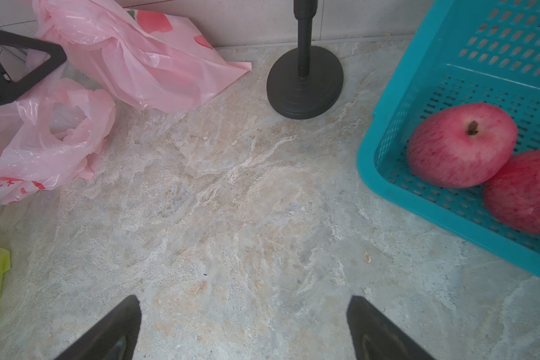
Query: If this photo were rotated 180 degrees, would the red apple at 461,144 end up left of centre? Answer in JSON.
Result: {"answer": "yes"}
Query: Suppose a check flags an error unless the red apple sits right of the gripper from the camera's view. Would the check pass? Answer in JSON.
Result: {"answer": "yes"}
Query: If this image were displayed normally, would the part of the teal basket at 480,55 show up on the right or left half? Answer in JSON.
Result: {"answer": "right"}
